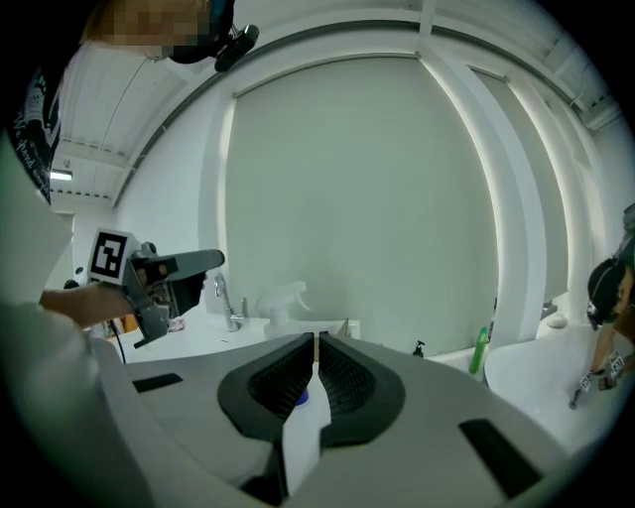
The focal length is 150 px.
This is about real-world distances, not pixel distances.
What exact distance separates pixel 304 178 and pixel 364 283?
0.596 meters

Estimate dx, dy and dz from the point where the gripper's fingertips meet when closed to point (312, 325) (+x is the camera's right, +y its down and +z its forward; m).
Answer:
(-0.019, 0.217, 0.426)

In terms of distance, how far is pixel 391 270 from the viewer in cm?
63.3

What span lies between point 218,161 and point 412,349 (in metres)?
1.618

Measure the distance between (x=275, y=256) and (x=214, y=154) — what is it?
817mm

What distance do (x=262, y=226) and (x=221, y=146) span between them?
2.362ft

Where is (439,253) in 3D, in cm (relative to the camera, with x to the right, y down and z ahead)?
(54.8, -0.4, 57.8)

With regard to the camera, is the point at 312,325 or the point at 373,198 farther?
the point at 373,198

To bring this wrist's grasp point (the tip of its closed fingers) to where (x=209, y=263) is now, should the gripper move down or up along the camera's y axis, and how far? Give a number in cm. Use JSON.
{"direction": "up", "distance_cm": 4.0}

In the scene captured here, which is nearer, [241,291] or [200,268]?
[200,268]

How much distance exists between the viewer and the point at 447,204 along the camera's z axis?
1.818ft

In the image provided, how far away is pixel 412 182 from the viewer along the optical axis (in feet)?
1.937

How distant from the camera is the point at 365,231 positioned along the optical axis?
653mm

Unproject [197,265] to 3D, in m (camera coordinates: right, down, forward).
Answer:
(-0.160, 0.015, 0.167)

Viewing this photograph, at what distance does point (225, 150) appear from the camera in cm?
84.1

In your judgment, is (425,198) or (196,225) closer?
(425,198)

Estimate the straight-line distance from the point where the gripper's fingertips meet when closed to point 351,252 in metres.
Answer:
0.589

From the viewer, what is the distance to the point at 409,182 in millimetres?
594

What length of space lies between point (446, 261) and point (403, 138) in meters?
0.639

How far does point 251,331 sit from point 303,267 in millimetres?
371

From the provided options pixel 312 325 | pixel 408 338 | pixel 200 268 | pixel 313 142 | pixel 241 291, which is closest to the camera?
pixel 200 268

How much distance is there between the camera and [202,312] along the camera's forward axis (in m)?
0.683

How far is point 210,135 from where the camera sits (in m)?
0.705

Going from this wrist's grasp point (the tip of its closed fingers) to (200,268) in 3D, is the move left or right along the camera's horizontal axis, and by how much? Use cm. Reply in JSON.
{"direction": "left", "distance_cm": 15.1}

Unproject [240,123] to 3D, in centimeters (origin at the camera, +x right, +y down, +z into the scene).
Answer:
(-57.5, -96.1, 81.5)

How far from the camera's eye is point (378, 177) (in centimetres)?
62.7

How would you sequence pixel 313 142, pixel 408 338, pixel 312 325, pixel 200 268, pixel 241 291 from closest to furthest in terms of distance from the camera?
pixel 200 268 < pixel 312 325 < pixel 408 338 < pixel 313 142 < pixel 241 291
